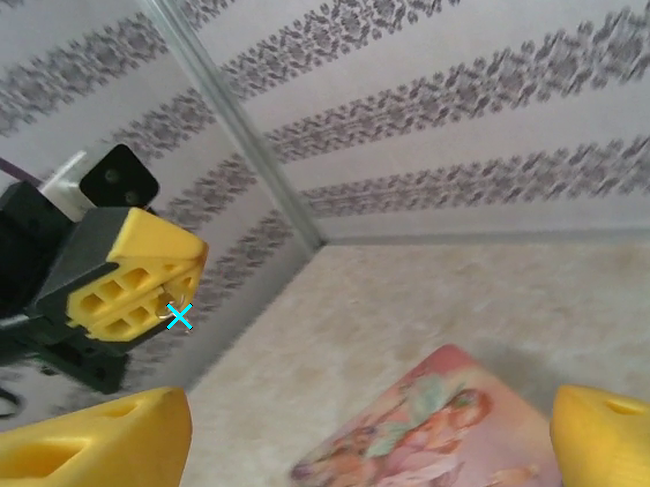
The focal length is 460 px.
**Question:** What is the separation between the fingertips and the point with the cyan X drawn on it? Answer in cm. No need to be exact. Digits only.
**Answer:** 16

